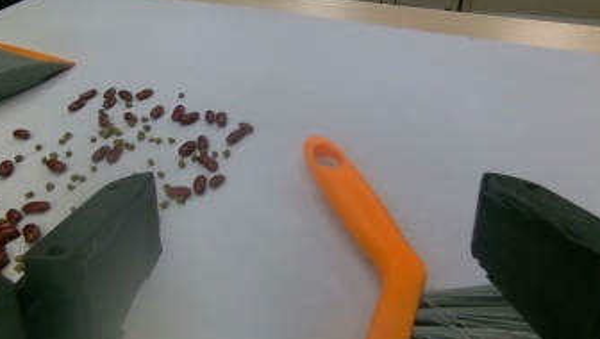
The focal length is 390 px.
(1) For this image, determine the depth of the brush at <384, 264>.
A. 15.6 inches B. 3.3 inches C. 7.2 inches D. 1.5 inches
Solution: C
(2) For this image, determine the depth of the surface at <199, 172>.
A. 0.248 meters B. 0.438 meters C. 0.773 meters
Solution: A
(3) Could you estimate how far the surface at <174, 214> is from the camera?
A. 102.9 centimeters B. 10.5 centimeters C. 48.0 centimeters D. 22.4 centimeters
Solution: D
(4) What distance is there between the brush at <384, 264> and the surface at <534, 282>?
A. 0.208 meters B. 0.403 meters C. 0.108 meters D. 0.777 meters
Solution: C
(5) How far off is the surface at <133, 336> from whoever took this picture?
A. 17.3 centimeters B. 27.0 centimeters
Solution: A
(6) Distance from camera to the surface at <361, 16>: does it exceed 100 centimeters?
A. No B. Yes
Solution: A
